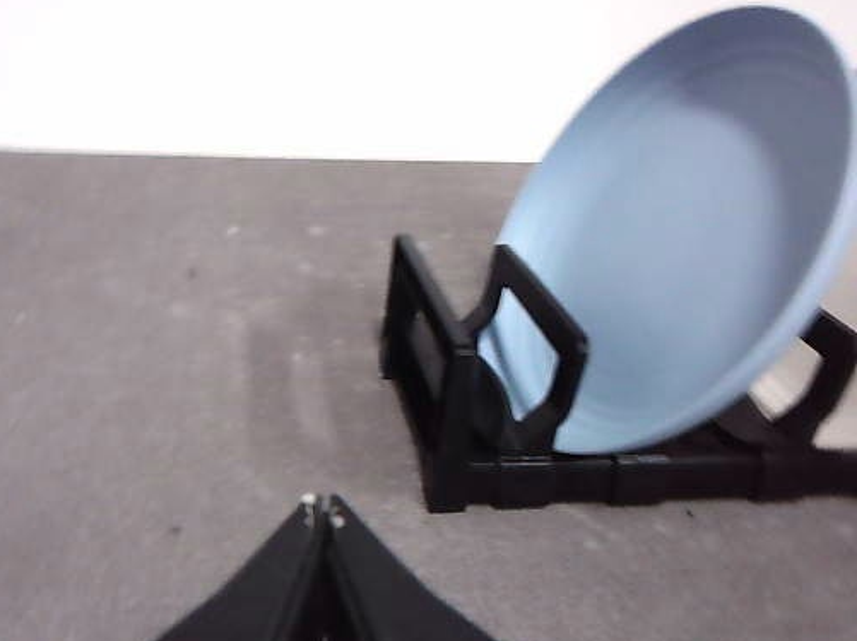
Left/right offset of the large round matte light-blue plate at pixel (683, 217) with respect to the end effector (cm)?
Right by 15.9 centimeters.

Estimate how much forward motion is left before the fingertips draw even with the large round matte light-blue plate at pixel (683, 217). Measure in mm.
230 millimeters.

